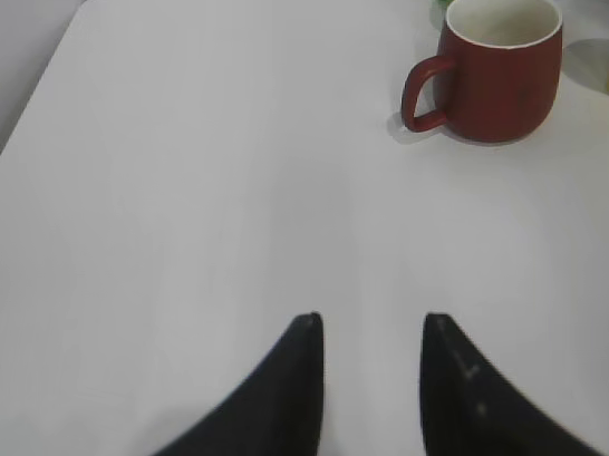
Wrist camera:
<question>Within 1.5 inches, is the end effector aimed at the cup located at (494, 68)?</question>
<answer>no</answer>
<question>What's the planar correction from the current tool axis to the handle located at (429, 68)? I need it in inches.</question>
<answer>right 1.7 inches; up 1.2 inches</answer>
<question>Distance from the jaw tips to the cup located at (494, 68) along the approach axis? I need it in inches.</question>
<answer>10.3 inches</answer>
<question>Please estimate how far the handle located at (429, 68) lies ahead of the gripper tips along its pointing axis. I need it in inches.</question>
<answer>10.6 inches</answer>
